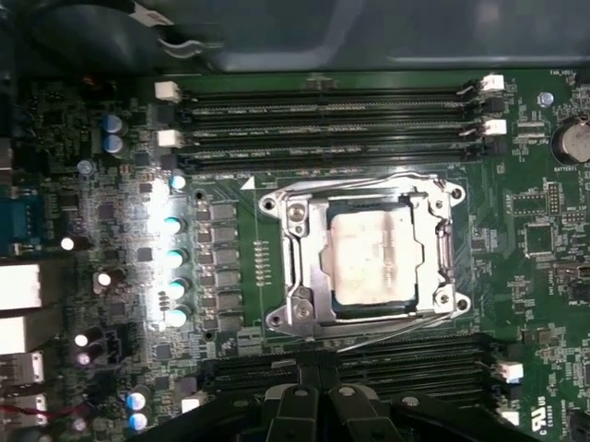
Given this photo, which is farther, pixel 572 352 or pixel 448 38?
pixel 572 352

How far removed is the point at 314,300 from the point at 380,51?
11.9 cm

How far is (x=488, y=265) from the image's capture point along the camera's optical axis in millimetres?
188

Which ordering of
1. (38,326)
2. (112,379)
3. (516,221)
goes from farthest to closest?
(516,221) → (112,379) → (38,326)

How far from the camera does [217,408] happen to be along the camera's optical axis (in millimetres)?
100

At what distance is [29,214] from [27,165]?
0.89 inches

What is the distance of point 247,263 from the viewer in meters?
0.175

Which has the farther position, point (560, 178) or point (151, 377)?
point (560, 178)

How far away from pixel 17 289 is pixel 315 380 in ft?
0.386

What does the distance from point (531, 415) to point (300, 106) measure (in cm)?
20.1

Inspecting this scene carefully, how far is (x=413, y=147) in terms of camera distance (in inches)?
7.17

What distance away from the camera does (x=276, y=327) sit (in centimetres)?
17.6

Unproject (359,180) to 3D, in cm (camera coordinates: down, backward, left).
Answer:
(-2.2, -17.9, -3.1)

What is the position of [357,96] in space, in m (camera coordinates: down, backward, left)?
(-0.063, -0.178, -0.030)

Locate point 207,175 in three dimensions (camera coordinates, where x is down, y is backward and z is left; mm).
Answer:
(-24, -173, 41)

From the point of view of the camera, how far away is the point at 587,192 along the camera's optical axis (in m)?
0.194

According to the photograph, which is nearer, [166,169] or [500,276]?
[166,169]

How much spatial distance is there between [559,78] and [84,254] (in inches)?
10.07

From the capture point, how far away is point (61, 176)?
0.167m

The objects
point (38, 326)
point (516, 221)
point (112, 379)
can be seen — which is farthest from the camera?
point (516, 221)

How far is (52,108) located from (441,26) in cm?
17.4

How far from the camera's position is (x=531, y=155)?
190 millimetres

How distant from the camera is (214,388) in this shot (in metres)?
0.165
